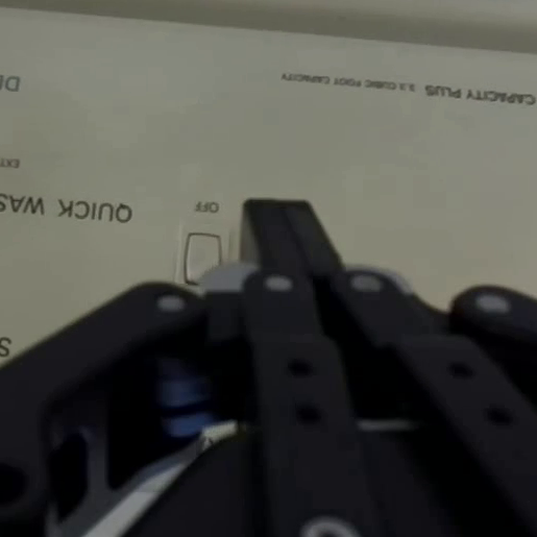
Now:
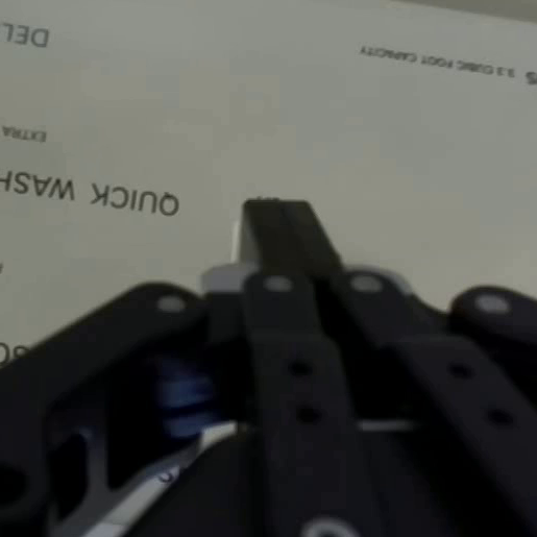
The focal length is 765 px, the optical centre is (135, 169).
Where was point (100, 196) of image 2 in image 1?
[66, 209]
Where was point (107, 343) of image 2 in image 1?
on the gripper
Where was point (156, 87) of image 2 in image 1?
[111, 118]
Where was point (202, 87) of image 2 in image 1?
[150, 115]
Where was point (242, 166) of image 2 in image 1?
[188, 178]
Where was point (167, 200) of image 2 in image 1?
[122, 210]
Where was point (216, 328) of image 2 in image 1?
on the gripper
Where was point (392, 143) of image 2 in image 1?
[313, 152]
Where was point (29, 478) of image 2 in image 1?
on the gripper
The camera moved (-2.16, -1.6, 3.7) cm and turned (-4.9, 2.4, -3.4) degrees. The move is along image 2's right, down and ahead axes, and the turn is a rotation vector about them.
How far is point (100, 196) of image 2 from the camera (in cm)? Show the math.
Match in image 1: (66, 209)
Lens distortion: small
With the camera's turn undone = (66, 209) rotated by (4.9, -2.4, 3.4) degrees = (33, 138)
Shift in x = 33 - 100 = -67 px
Pixels from centre = 33 - 135 = -102 px
Depth = (focal length × move right - pixels from centre × move ahead) / shift = (765 × (-2.16) - (-102) × 3.7) / (-67) = (-1652.4 - (-377.4)) / (-67) = -1275 / (-67) = 19.0 cm
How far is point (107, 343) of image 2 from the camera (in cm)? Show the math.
Match in image 1: it moves with the camera, so can't triangulate
Estimated depth ≈ 10.9 cm
